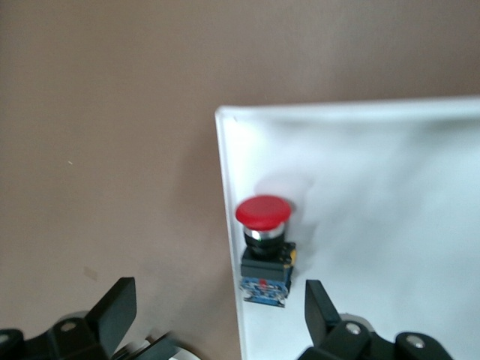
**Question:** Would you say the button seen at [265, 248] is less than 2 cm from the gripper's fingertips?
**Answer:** no

